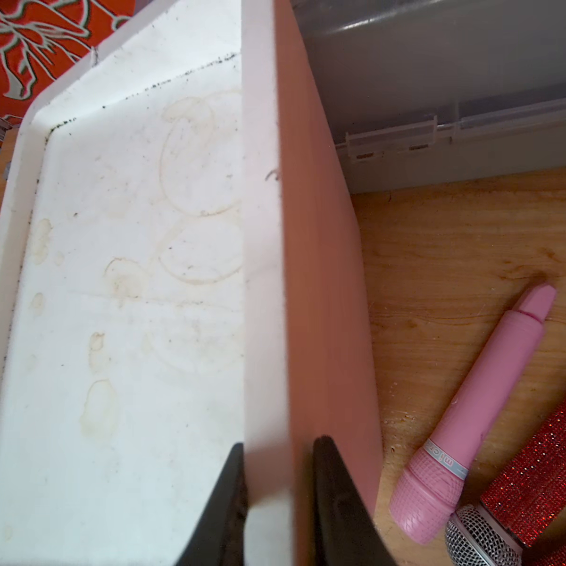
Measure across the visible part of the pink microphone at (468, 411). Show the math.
Physical size ≈ 22.8 cm
Opposite edges: (407, 534), (531, 288)
Size in pixels = √((531 − 407)² + (534 − 288)²) = 275 px
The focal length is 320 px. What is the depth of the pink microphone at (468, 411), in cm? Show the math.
Distance = focal length × physical size ÷ size in pixels = 320 × 22.8 ÷ 275 = 26.5 cm
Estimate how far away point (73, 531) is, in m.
0.133
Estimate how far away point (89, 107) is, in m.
0.195
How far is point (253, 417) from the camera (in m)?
0.082
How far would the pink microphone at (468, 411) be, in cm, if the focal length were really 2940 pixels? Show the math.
Distance = focal length × physical size ÷ size in pixels = 2940 × 22.8 ÷ 275 = 243.8 cm
